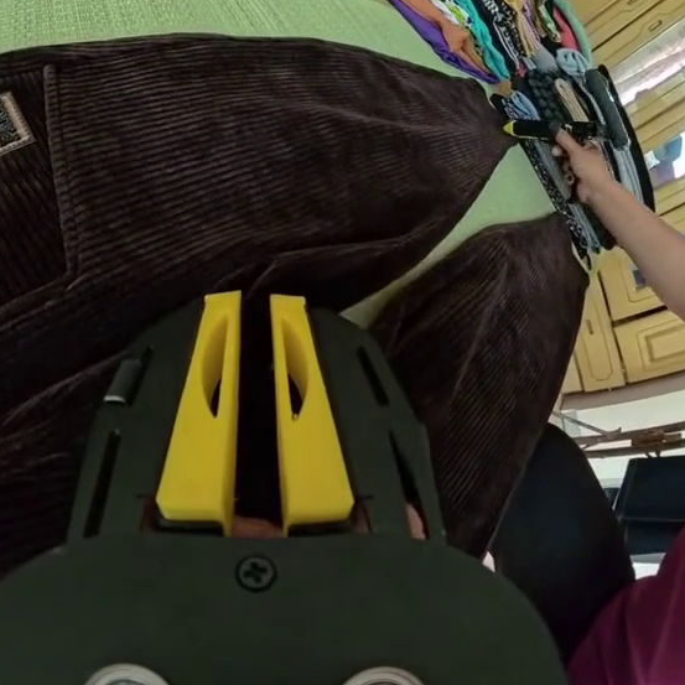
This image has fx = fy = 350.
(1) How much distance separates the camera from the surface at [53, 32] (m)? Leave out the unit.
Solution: 0.144
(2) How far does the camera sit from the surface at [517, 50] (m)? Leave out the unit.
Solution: 0.625
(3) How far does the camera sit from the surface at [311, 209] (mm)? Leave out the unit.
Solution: 242
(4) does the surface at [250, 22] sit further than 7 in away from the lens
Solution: yes
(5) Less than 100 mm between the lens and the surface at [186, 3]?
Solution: no
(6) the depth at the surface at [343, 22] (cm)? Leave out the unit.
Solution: 40.0
